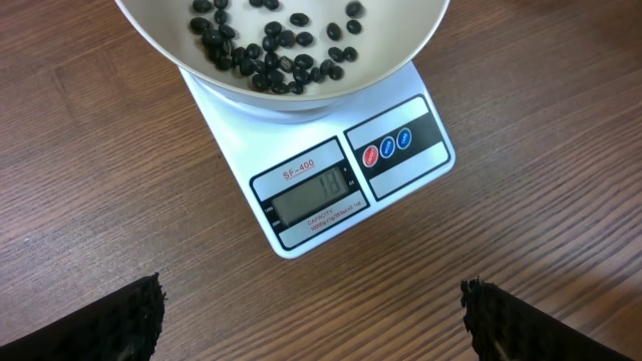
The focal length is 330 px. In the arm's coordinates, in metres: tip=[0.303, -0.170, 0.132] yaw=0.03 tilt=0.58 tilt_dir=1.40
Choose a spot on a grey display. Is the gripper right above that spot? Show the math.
Grey display: pixel (324, 189)
Going straight down, the gripper lands at: (296, 252)
Gap right in the image ~ 0.018 m
Gap up in the image ~ 0.042 m
Image right, in the arm's axes = (cos(yaw), sin(yaw)) = (cos(0.03), sin(0.03)) = (1.000, 0.030)
Image up, in the arm's axes = (-sin(yaw), cos(yaw)) = (-0.030, 1.000)
Move = gap right * image right + gap up * image up = 0.018 * (1.000, 0.030) + 0.042 * (-0.030, 1.000) = (0.017, 0.043) m
Target = tip + move = (0.303, -0.170) + (0.017, 0.043) = (0.320, -0.127) m
Length of the move = sqrt(0.017**2 + 0.043**2) = 0.046 m
Lined up (within 0.02 m)? 0.046 >= 0.02, so no
